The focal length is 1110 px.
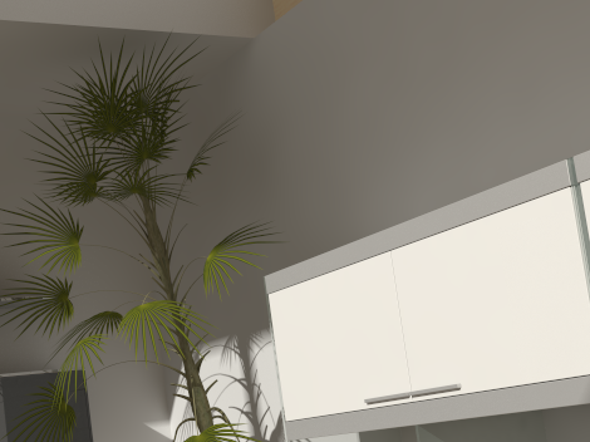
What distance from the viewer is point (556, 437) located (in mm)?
2775

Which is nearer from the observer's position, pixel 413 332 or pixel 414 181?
pixel 413 332

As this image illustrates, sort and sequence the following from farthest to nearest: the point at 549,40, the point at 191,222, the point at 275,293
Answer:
1. the point at 191,222
2. the point at 275,293
3. the point at 549,40

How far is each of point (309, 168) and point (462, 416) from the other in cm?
143

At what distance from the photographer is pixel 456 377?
2.49 m

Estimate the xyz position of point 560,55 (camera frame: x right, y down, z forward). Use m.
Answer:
(0.64, -0.40, 2.76)

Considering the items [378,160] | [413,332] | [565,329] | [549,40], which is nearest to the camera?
[565,329]

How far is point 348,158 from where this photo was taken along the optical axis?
353 centimetres

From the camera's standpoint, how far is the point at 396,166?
3.32m

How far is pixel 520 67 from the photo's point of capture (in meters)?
2.88

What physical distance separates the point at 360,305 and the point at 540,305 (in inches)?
24.7

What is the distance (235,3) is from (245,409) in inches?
58.2

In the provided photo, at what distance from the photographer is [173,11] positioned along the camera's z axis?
3.86 metres

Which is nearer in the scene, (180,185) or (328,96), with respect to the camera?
(328,96)

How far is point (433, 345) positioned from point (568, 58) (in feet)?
2.55

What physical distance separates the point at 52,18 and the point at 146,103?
403mm

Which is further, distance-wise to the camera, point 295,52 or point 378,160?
point 295,52

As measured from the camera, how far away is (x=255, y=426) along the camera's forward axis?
406cm

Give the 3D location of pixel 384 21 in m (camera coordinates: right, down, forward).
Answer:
(0.26, -0.58, 3.36)

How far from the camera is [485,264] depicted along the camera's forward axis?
2403 mm

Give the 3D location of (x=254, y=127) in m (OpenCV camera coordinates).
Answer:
(-0.15, -0.33, 4.02)

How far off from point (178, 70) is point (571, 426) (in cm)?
216

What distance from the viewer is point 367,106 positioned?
3441 millimetres
